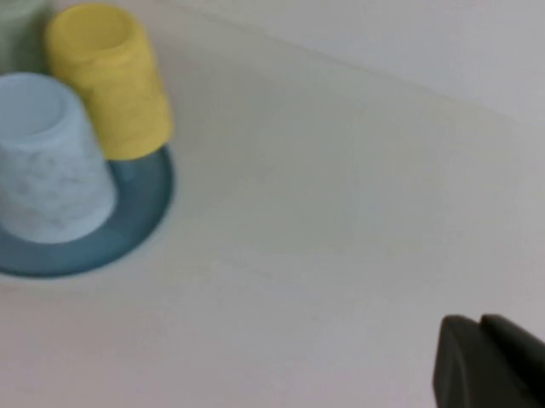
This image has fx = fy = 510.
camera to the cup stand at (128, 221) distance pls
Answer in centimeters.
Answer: 41.5 cm
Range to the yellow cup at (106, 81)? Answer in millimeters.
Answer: 327 mm
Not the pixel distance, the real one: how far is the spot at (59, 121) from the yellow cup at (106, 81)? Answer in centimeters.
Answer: 3.9 cm
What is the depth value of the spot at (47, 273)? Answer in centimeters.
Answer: 38.0 cm
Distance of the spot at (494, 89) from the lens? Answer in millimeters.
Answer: 566 mm
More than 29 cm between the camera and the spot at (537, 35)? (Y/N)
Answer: Y
